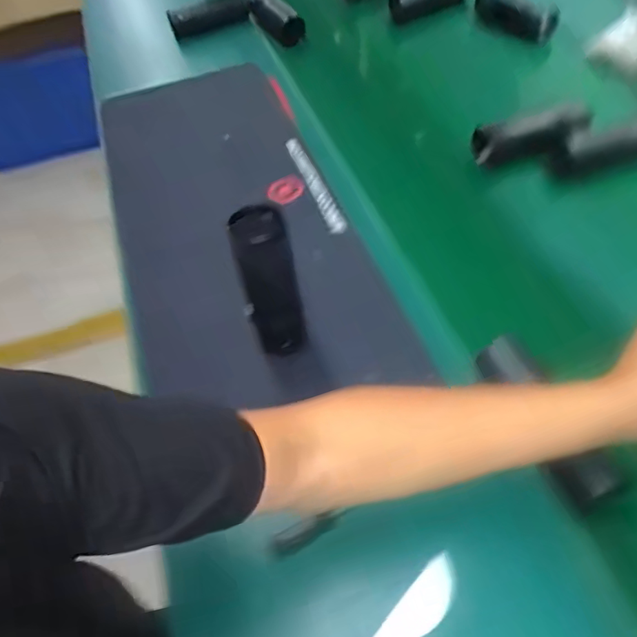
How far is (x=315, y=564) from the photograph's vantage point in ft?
1.70

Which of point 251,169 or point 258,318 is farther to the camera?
point 251,169

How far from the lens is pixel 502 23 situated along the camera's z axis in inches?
46.64

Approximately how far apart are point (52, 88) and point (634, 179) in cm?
82.5

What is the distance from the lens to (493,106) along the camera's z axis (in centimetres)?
138.0

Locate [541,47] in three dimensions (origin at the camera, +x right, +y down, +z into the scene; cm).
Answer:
(49.0, -59.5, 118.1)

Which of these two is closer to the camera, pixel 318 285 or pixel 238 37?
pixel 318 285

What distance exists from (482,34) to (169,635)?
1273 millimetres

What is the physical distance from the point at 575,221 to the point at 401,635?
657 millimetres

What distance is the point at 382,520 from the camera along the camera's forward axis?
1.692ft

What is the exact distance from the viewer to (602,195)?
31.67 inches

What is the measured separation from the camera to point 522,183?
79.9cm

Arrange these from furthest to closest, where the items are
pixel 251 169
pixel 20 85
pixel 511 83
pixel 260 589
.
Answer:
pixel 511 83
pixel 251 169
pixel 20 85
pixel 260 589

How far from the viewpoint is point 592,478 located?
1.459 feet

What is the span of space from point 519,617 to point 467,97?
125.2 cm

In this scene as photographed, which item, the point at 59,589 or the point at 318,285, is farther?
the point at 318,285

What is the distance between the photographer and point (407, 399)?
1.268 ft

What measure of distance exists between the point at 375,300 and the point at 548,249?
0.29 metres

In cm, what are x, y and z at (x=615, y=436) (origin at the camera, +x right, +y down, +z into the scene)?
(21.1, 8.4, 38.2)

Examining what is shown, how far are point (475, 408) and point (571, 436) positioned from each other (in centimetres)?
6.9

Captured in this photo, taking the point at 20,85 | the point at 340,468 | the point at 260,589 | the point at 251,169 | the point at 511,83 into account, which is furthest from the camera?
the point at 511,83

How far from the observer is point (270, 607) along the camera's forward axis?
50.8 cm

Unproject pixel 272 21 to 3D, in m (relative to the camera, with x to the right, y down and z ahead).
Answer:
(-0.092, -0.594, 1.073)
